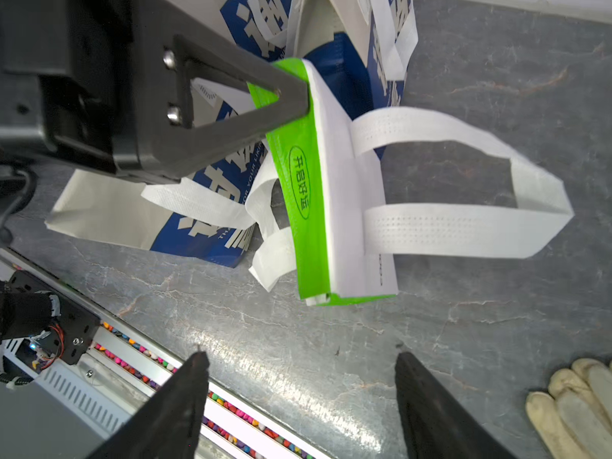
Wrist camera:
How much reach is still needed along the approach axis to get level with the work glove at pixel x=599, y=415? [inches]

4.0 inches

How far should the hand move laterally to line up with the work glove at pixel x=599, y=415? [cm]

right 32.3 centimeters

